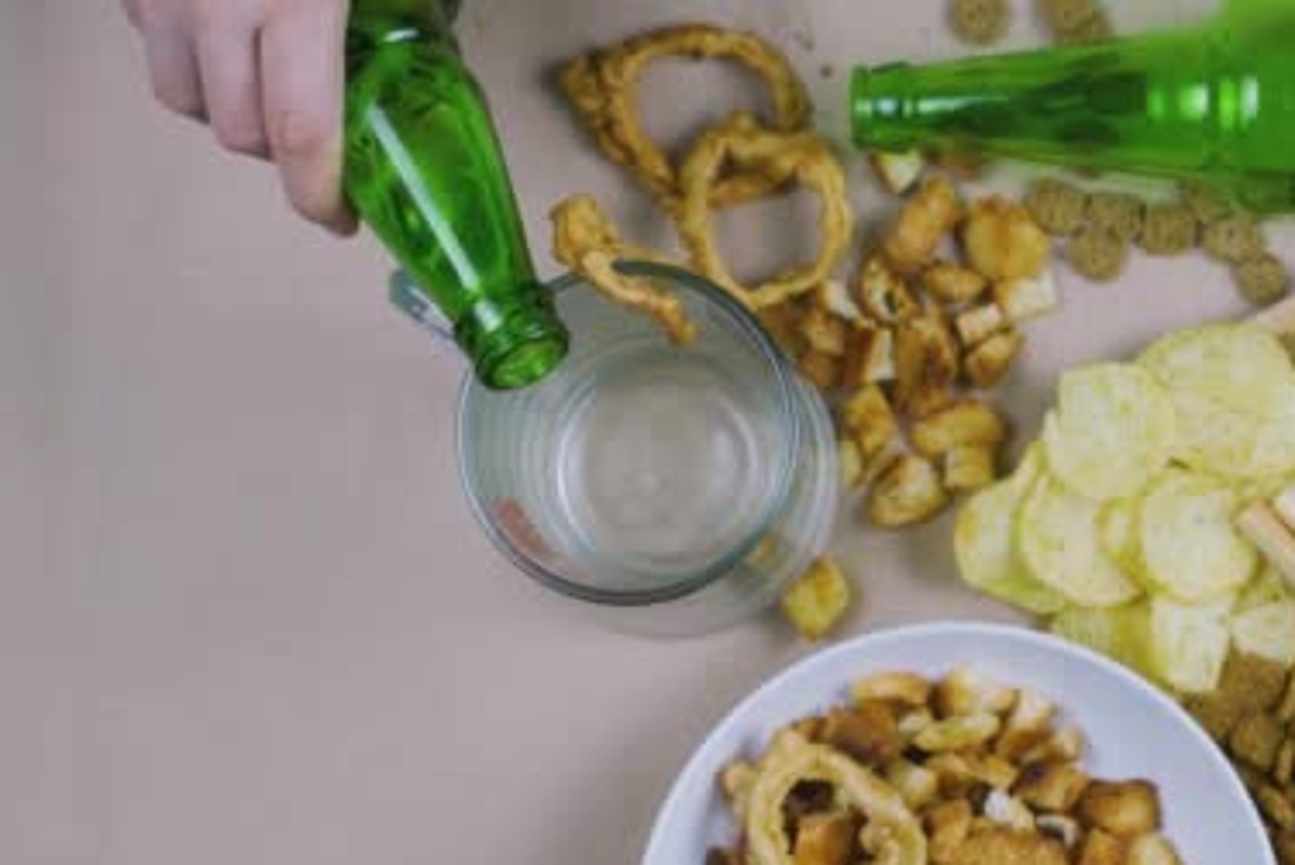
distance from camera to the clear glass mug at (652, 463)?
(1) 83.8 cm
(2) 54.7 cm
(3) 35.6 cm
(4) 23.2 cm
(1)
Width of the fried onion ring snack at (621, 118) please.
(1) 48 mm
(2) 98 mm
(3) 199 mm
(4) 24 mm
(1)
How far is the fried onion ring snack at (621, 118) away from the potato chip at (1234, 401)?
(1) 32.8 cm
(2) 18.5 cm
(2)
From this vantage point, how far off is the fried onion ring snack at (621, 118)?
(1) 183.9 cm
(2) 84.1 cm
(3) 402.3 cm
(2)
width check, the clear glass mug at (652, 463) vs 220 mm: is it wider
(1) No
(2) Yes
(1)
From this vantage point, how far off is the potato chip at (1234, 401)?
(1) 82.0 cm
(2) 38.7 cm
(1)
